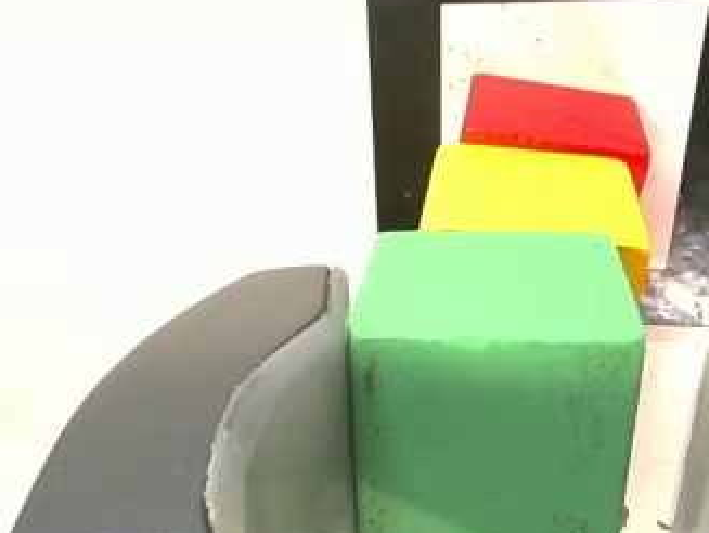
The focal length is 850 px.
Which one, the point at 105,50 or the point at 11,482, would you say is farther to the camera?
the point at 11,482

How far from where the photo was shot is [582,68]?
21.4 cm

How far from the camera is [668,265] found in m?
0.23

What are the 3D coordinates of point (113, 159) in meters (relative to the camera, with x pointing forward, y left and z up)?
(0.246, 0.069, 0.030)

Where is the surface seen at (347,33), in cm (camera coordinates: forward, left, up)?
(21.9, 0.2, 5.8)

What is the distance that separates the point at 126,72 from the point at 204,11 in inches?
1.13

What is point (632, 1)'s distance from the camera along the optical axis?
205mm

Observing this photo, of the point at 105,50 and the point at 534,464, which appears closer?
the point at 534,464

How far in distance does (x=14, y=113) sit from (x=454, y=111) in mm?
125

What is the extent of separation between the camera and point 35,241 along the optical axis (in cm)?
26.4

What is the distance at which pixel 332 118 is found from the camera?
0.23m

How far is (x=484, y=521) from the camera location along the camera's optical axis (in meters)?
0.11

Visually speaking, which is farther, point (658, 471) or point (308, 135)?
point (658, 471)

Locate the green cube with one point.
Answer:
[495,397]

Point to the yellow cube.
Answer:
[536, 200]

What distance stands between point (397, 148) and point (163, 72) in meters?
0.07

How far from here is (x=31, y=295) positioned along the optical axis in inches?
10.80

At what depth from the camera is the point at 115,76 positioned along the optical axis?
0.768 feet
